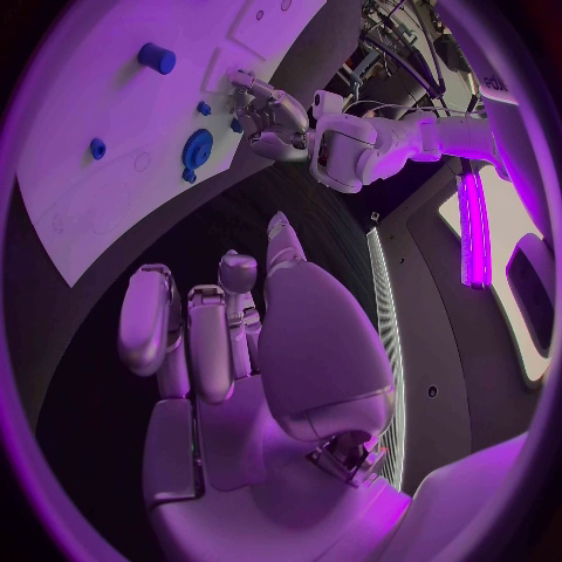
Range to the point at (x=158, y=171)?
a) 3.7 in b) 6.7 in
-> b
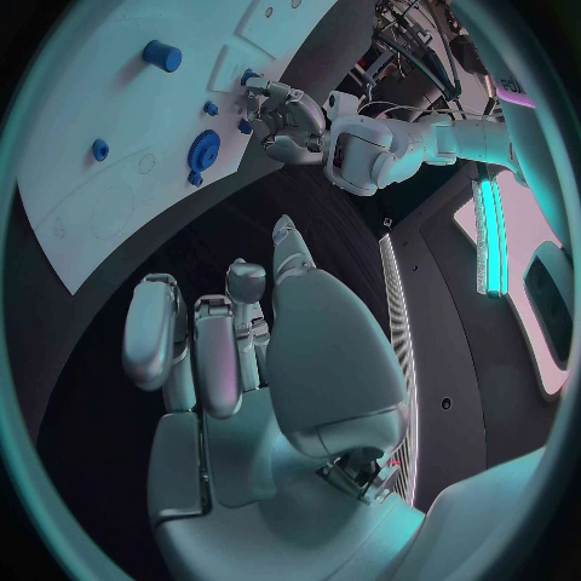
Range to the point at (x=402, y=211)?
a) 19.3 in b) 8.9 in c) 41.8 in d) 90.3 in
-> d
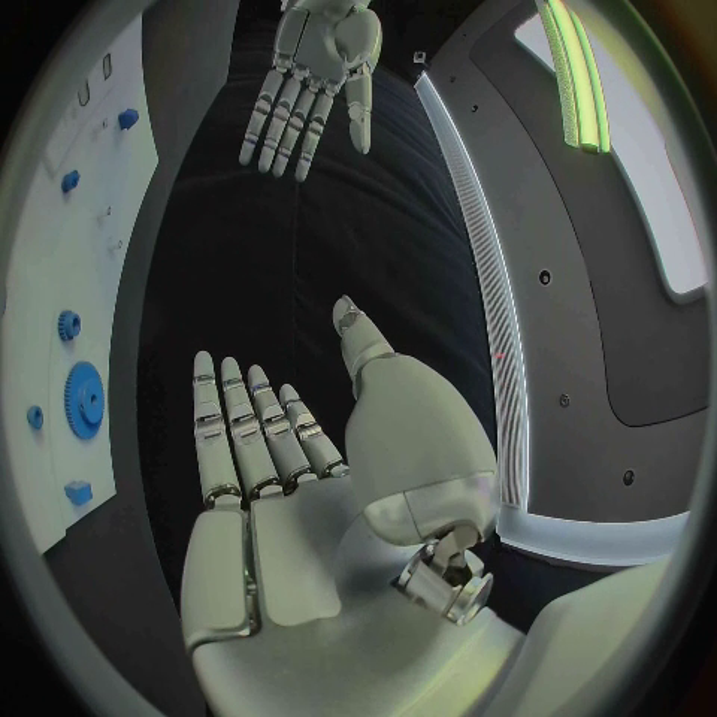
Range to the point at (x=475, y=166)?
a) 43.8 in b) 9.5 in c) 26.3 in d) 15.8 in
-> a
